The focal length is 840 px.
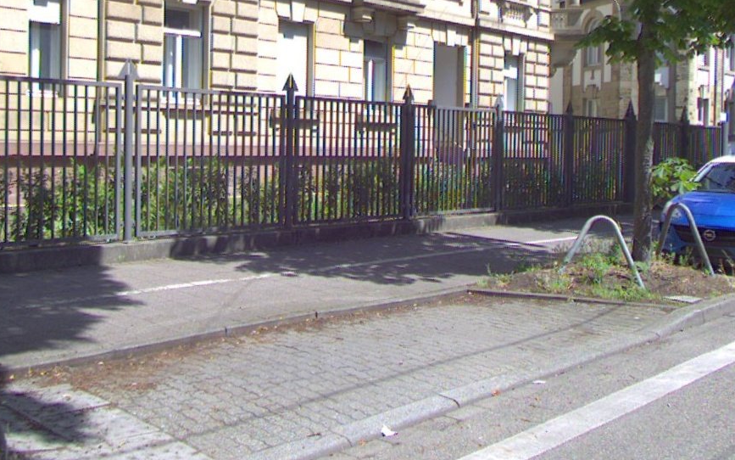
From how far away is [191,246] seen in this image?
9.89m

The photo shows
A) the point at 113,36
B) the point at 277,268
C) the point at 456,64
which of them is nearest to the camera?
the point at 277,268

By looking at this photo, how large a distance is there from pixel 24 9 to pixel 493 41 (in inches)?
581

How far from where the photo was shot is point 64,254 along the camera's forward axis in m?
8.64

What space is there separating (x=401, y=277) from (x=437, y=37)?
15157 millimetres

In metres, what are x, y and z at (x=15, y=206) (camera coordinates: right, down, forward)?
(-3.95, -0.24, 9.07)

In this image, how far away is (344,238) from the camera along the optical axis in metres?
11.9

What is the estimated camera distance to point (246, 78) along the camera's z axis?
17.8 m

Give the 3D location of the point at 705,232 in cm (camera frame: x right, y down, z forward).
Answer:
(383, 0, 1024)

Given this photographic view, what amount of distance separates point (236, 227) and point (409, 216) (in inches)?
136

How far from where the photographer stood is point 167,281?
318 inches

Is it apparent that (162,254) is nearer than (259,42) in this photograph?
Yes

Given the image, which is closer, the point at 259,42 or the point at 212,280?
the point at 212,280

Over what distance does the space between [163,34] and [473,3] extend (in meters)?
11.2

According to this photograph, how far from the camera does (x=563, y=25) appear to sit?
27.4 m

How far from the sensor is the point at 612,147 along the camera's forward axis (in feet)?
60.1

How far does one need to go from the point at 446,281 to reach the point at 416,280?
1.03 ft

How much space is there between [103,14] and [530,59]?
15.3 metres

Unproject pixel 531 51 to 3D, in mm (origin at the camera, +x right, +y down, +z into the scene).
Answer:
(5002, -5336, 26473)

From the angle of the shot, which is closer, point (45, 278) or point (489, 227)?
point (45, 278)

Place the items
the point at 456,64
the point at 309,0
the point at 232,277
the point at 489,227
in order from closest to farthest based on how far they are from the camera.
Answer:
1. the point at 232,277
2. the point at 489,227
3. the point at 309,0
4. the point at 456,64

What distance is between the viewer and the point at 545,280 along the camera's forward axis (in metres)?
9.01

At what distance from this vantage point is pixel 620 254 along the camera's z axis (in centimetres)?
986
